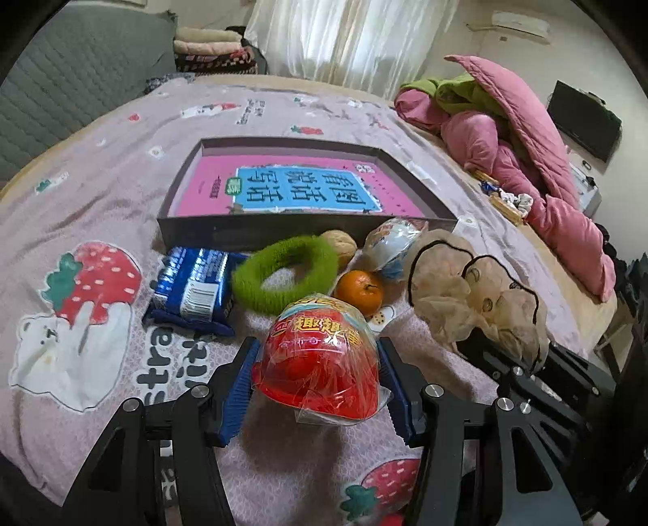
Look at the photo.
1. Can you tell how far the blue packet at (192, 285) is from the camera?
About 15.0 centimetres.
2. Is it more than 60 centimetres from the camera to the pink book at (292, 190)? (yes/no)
No.
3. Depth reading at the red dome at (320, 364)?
About 8.7 centimetres.
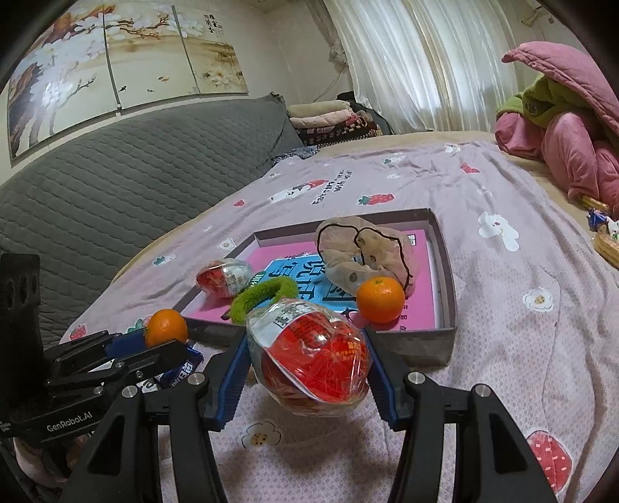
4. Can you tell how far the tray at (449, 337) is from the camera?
About 12.7 centimetres.
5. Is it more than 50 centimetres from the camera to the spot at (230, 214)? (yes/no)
Yes.
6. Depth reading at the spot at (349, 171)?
About 68.3 centimetres.
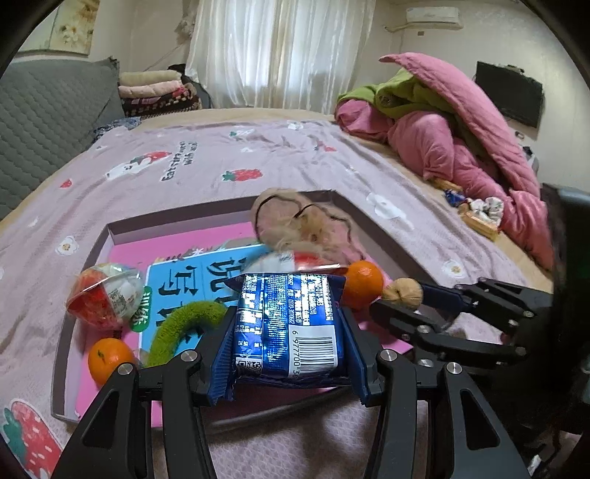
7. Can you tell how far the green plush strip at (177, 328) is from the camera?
About 13.5 centimetres.
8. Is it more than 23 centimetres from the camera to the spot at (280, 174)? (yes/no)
Yes.
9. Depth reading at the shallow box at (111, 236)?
About 21.3 centimetres.
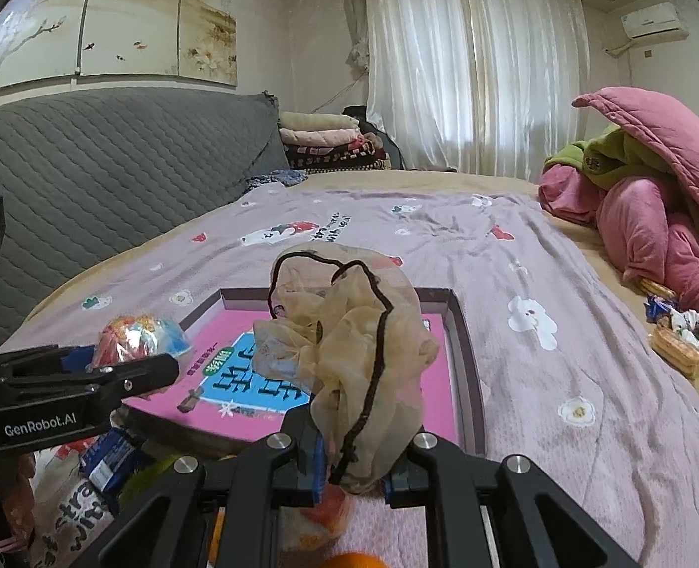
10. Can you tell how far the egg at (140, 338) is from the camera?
About 14.6 centimetres.
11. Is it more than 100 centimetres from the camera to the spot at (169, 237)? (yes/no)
No.
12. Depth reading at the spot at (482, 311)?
About 34.2 centimetres.
